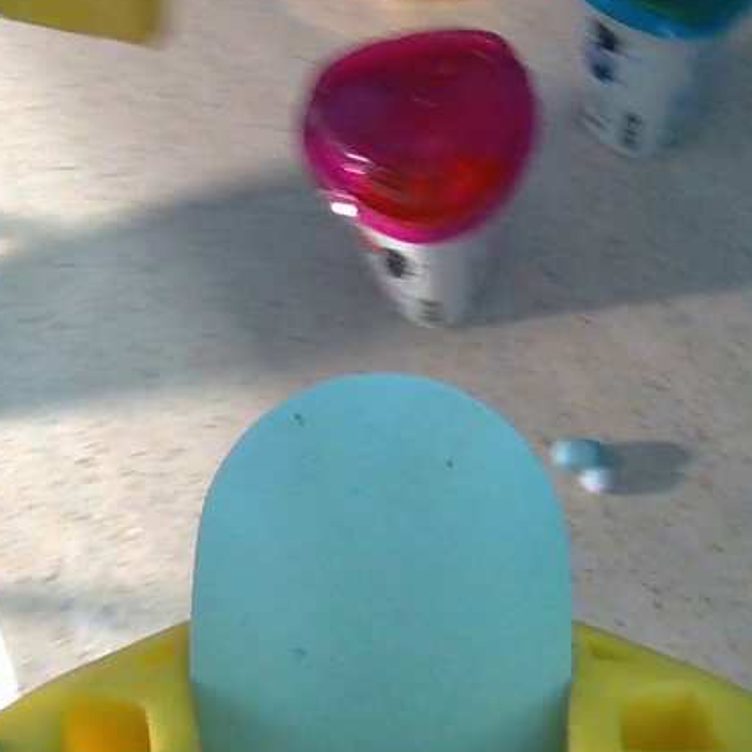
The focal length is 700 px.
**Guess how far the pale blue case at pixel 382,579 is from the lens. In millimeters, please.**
71 millimeters

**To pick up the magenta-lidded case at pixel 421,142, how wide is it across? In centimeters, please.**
8.5 centimeters

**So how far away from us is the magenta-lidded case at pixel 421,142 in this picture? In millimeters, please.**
262 millimeters

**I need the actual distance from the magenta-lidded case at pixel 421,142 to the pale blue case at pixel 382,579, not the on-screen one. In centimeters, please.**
22.5 centimeters

